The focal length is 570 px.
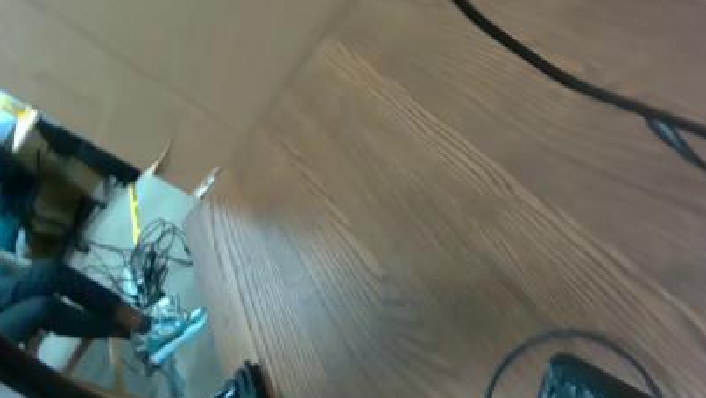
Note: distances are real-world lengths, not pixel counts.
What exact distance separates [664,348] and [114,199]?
296.7cm

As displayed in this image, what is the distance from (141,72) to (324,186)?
1.183 feet

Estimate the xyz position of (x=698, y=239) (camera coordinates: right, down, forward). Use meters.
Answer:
(0.241, 0.028, 0.445)

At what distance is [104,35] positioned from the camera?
796 mm

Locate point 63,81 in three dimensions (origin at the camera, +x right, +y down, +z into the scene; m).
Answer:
(-0.438, -0.178, 0.800)

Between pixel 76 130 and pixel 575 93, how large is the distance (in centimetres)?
70.6

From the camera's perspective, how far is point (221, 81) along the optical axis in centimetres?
92.5

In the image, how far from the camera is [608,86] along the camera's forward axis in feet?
1.78

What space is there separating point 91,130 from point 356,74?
0.43 metres

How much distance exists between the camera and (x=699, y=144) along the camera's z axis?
1.551 feet

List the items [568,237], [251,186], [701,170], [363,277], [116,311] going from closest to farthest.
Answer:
1. [701,170]
2. [568,237]
3. [363,277]
4. [251,186]
5. [116,311]

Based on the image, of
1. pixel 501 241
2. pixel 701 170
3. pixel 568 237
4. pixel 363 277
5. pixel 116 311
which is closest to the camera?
pixel 701 170

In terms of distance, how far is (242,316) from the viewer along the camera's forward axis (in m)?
0.75

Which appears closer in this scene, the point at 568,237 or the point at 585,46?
the point at 568,237

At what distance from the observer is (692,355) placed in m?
0.42

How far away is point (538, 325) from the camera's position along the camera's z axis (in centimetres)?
49.2

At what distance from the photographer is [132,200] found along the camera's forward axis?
9.214ft

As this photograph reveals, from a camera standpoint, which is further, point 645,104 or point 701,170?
point 645,104

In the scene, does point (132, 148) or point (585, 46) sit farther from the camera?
point (132, 148)

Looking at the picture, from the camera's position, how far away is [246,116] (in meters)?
0.98

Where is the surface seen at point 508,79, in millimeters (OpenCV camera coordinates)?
(161, -127, 626)

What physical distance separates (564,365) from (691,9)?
0.53 meters

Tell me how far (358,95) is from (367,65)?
4.8 cm
